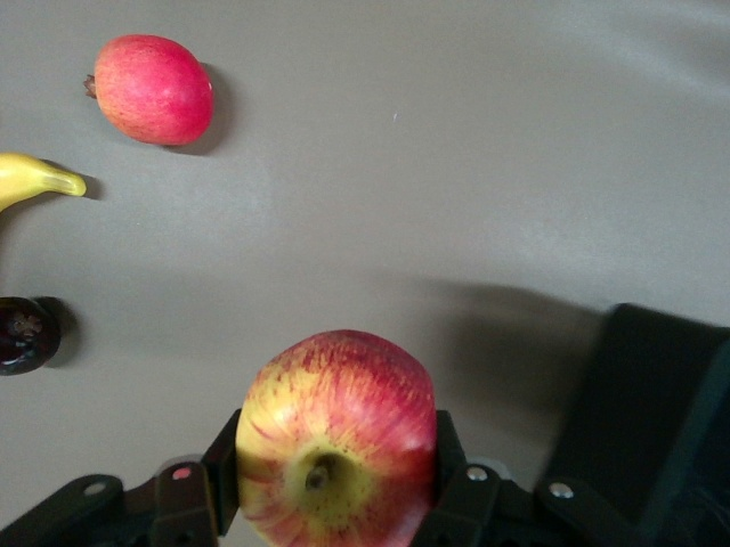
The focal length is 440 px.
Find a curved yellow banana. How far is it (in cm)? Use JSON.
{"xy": [26, 177], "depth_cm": 33.2}
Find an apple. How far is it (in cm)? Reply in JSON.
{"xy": [335, 435], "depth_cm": 12.3}
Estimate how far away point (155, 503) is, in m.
0.10
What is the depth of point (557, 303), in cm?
38.6
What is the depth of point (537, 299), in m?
0.39
